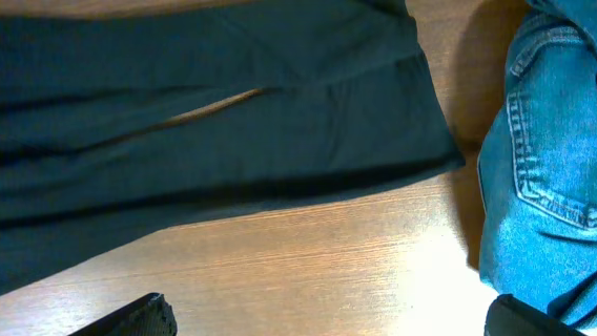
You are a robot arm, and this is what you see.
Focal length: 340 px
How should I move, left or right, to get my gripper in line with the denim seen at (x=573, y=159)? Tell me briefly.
To line up with the denim seen at (x=573, y=159), the gripper must shift right.

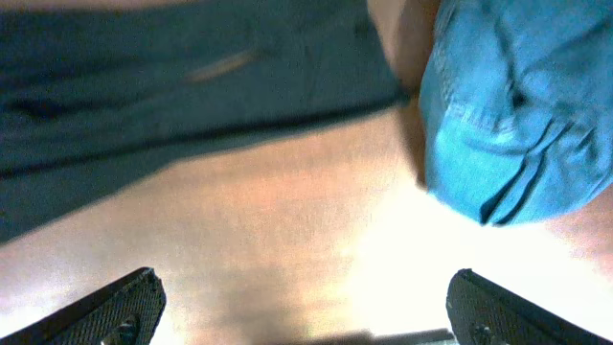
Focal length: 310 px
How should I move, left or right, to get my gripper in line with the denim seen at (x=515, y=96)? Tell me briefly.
To line up with the denim seen at (x=515, y=96), the gripper must shift right.

